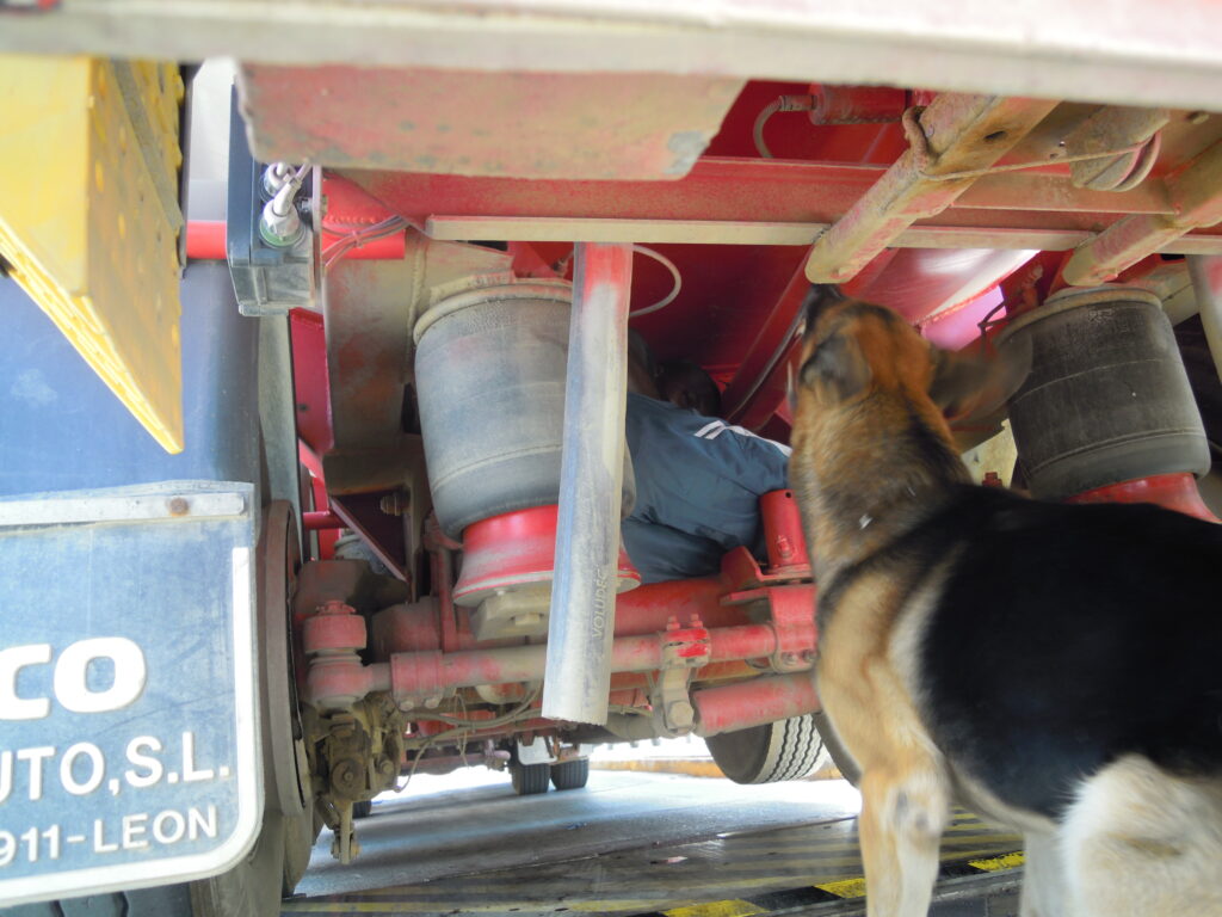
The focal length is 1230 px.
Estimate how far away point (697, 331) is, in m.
2.976
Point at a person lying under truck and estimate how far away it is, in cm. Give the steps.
Position in the image: (692, 473)
Edges: (635, 334), (709, 573)
Size in pixels = √((709 − 635)² + (573 − 334)²) = 250 px
Actual size ≈ 51.9 cm
Depth = focal length × actual size ÷ size in pixels = 1230 × 51.9 ÷ 250 = 255.3 cm
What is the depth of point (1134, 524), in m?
1.894
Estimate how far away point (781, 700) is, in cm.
264.4
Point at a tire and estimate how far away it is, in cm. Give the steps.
Position in the image: (769, 751)
Edges: (713, 758), (822, 744)
Size in pixels = √((822 − 713)² + (758 − 744)²) = 110 px
Actual size ≈ 31.1 cm
Depth = focal length × actual size ÷ size in pixels = 1230 × 31.1 ÷ 110 = 347.8 cm
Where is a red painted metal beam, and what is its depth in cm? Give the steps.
Position in the image: (755, 194)
Edges: (346, 174), (1165, 199)
Size in pixels = √((1165 − 346)² + (199 − 174)²) = 819 px
Actual size ≈ 126.2 cm
Depth = focal length × actual size ÷ size in pixels = 1230 × 126.2 ÷ 819 = 189.5 cm
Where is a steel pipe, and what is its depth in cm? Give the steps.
Position in the image: (591, 488)
Edges: (575, 719), (605, 246)
Size in pixels = √((605 − 575)² + (719 − 246)²) = 474 px
Actual size ≈ 70.3 cm
Depth = focal length × actual size ÷ size in pixels = 1230 × 70.3 ÷ 474 = 182.4 cm
